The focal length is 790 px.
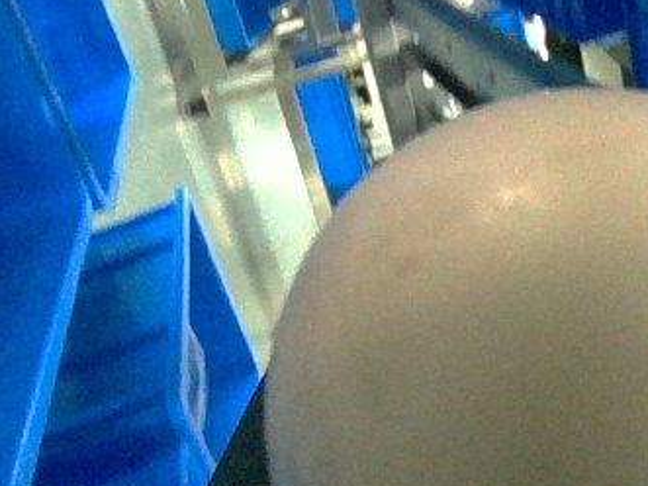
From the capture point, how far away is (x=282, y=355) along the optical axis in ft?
0.279

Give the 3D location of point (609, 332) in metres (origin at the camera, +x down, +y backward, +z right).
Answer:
(0.007, -0.066, 0.023)

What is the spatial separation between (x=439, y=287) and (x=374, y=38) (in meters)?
0.910

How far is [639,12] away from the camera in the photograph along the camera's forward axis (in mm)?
441

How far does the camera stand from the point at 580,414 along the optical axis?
66mm

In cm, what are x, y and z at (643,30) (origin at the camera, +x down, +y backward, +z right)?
(-12.2, -44.7, 18.2)

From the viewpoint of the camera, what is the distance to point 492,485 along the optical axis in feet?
0.221

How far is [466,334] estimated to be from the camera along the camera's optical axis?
0.228ft

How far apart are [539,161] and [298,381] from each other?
1.27 inches

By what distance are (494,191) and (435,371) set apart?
0.060 ft

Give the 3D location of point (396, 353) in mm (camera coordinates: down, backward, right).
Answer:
(10, -73, 6)

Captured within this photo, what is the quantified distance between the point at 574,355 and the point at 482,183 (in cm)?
1.9

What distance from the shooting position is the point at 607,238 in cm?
6.9

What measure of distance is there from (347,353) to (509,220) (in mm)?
20

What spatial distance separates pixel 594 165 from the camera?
2.90 inches

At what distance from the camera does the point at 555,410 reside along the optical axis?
66 millimetres

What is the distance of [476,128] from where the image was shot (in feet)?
0.278
